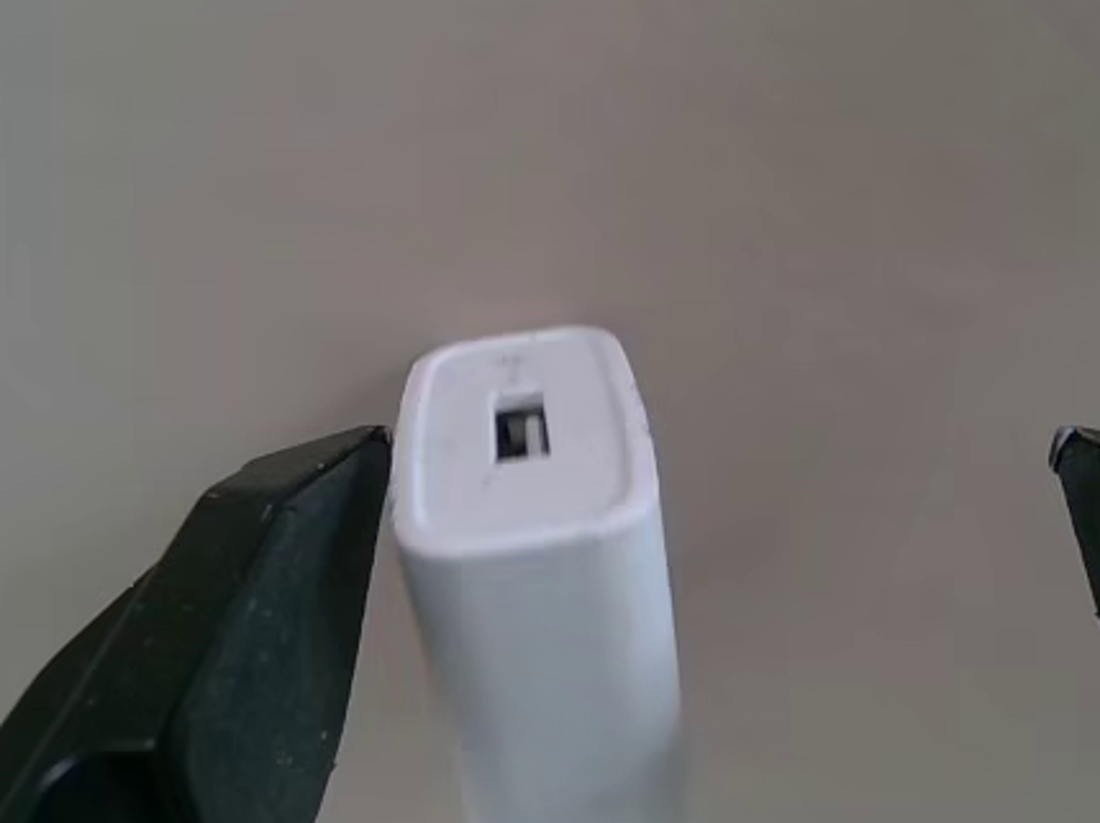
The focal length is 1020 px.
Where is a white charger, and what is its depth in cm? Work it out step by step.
Position in the image: (537, 585)
Endpoints: (422, 634), (669, 604)
Apparent span = √((669 - 422)² + (634 - 604)²) = 249 px
Actual span ≈ 2.2 cm
Distance = focal length × actual span / apparent span = 1020 × 2.2 / 249 = 9.0 cm
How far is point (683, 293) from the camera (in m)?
0.119
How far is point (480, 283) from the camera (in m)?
0.116
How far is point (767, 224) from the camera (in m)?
0.117
